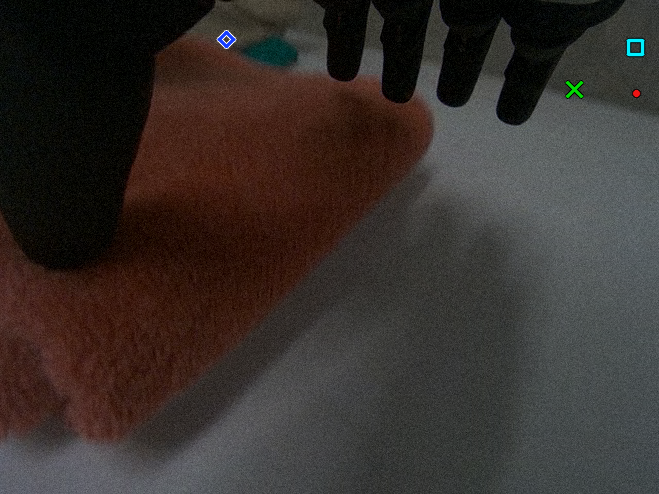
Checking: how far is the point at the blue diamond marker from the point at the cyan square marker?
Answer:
Close to 45.1 cm.
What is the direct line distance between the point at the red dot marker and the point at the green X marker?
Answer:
Roughly 6.5 cm.
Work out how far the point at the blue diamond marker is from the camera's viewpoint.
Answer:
The camera is 42.3 cm from the point at the blue diamond marker.
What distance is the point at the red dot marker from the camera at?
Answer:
Approximately 46.3 cm.
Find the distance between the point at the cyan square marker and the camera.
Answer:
I'd say 44.9 cm.
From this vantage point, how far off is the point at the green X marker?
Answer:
Somewhere near 50.2 cm.
